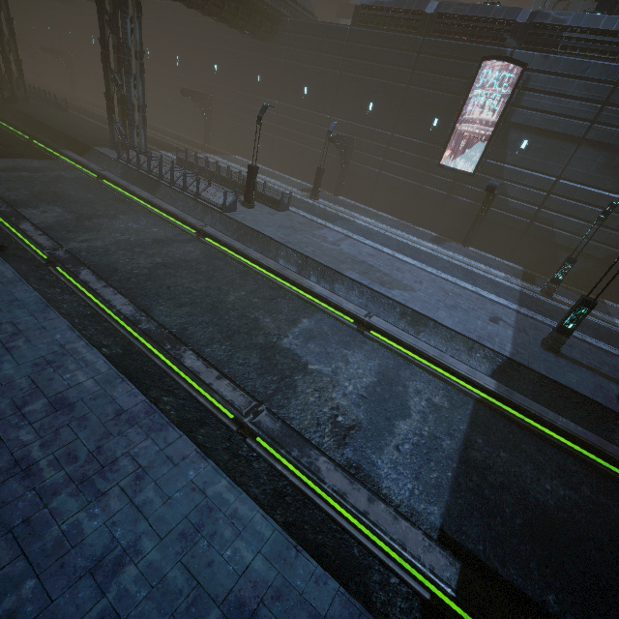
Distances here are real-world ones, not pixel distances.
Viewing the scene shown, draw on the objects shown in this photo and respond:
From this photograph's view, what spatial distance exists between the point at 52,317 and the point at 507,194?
2617 cm

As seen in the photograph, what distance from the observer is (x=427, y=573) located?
18.1 ft

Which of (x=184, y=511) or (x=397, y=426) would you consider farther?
(x=397, y=426)

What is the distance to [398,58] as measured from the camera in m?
22.7

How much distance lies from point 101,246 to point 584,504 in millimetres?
19236

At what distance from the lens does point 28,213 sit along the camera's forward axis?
14.7 m

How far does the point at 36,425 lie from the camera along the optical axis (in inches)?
225

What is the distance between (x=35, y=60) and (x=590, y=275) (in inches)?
3144

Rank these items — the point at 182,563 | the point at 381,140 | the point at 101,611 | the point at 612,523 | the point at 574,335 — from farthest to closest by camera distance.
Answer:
the point at 381,140 → the point at 574,335 → the point at 612,523 → the point at 182,563 → the point at 101,611

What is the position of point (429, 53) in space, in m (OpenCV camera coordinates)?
(8.44, -17.93, 21.69)

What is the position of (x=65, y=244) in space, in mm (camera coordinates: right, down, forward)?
(-10375, -2773, 13148)

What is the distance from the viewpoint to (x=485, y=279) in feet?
61.2

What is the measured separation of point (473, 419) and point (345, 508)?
6029 millimetres

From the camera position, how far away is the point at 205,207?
18.3m

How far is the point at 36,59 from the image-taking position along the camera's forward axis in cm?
5038

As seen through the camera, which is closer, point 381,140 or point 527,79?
point 527,79

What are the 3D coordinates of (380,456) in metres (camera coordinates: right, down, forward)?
(1.86, 3.86, 8.09)

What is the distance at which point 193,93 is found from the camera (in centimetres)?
3144

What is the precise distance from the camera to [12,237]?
40.8 feet

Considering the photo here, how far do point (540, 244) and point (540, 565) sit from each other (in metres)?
21.4

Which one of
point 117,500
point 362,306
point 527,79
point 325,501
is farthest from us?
point 527,79

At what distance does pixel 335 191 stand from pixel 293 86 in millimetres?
10182

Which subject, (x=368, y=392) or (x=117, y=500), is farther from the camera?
(x=368, y=392)
